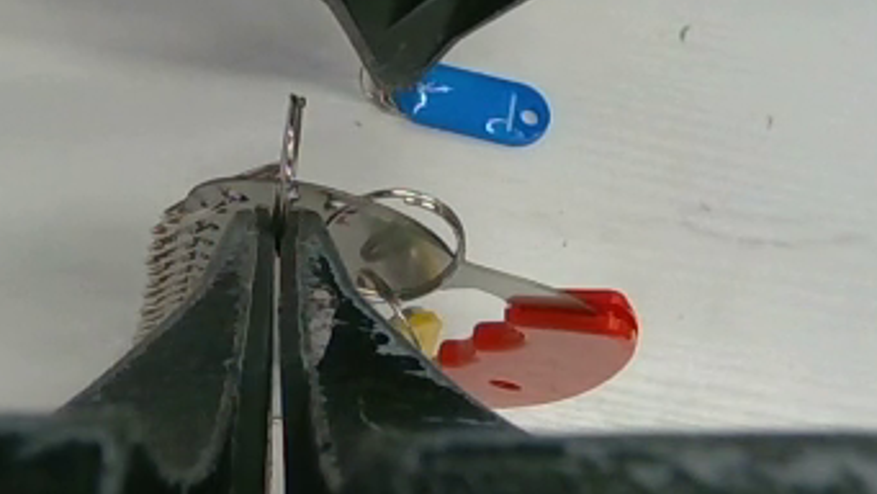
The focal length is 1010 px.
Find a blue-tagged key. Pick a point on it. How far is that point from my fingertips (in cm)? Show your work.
Where the fingertips would meet: pixel (277, 231), depth ≈ 14.9 cm
Blue-tagged key: pixel (459, 101), depth ≈ 30.9 cm
Forward = object depth - fingertip depth = 30.9 - 14.9 = 16.0 cm
Right of the fingertips ≈ 5.3 cm
Down from the fingertips ≈ -1.9 cm
Distance = sqrt(forward^2 + right^2 + down^2) = sqrt(16.0^2 + 5.3^2 + (-1.9)^2) = 17.0 cm
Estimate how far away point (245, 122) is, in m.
0.315
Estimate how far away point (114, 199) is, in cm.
30.1
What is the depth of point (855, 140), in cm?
31.0
